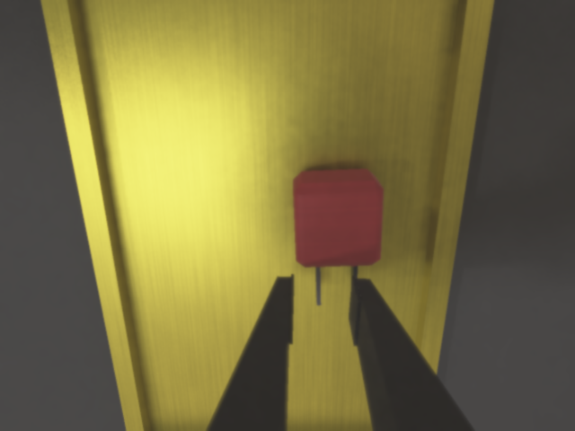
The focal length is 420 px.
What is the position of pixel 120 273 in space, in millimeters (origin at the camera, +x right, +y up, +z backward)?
(-62, -21, -154)

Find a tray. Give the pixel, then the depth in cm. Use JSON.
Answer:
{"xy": [225, 163], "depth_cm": 14.2}

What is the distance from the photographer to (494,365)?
0.575ft

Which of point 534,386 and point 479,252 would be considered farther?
point 534,386

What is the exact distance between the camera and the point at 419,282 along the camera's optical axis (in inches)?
6.22

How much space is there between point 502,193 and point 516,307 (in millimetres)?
49

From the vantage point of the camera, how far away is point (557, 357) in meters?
0.173

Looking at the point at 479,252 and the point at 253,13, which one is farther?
the point at 479,252

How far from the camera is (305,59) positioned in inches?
5.11

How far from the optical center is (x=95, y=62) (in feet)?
0.429

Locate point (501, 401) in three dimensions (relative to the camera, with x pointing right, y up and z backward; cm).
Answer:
(9.4, -8.2, -18.2)

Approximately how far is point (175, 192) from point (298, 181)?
4.5 centimetres

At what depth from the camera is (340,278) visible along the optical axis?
158mm

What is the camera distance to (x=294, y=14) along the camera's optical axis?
0.411ft

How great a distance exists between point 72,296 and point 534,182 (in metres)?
0.179

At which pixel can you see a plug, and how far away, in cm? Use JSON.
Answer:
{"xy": [337, 220], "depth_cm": 12.8}

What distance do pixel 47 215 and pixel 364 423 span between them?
0.512 ft

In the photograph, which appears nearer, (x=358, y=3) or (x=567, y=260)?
(x=358, y=3)

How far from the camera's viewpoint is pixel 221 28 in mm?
127
